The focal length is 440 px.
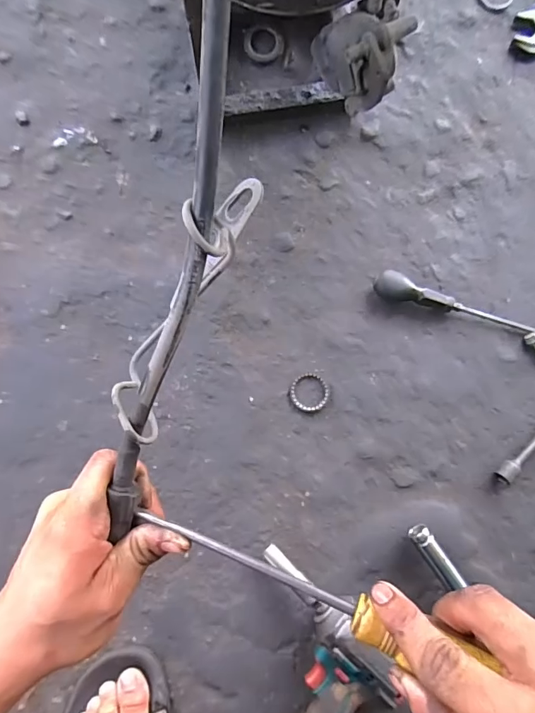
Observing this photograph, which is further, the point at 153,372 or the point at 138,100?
the point at 138,100

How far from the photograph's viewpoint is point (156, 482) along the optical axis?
51.6 cm

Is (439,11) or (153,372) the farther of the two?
(439,11)

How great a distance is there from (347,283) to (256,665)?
47.6 centimetres

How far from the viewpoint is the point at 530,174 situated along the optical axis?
61.3 centimetres

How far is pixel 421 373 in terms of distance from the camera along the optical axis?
556mm

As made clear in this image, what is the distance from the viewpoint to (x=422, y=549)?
48.8cm

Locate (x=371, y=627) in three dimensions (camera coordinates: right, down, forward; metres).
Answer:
(0.050, 0.129, 0.196)

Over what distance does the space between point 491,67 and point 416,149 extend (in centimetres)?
16.8

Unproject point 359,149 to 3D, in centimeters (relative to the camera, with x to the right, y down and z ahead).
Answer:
(12.5, -27.5, 60.8)

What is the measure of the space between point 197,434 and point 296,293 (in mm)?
220

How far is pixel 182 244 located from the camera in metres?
0.577

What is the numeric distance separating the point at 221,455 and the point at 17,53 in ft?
1.912

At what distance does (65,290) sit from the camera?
543 mm

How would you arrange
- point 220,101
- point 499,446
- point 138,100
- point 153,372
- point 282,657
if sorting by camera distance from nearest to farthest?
1. point 220,101
2. point 153,372
3. point 282,657
4. point 499,446
5. point 138,100

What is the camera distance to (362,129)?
61.4cm

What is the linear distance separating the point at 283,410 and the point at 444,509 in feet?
0.763

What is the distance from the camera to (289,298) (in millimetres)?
572

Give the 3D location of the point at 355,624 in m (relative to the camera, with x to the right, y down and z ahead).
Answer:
(0.042, 0.130, 0.200)

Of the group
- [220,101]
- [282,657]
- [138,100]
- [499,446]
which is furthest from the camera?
[138,100]

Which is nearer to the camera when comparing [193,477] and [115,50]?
[193,477]

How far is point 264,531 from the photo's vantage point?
20.16 inches

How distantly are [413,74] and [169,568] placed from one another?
722mm
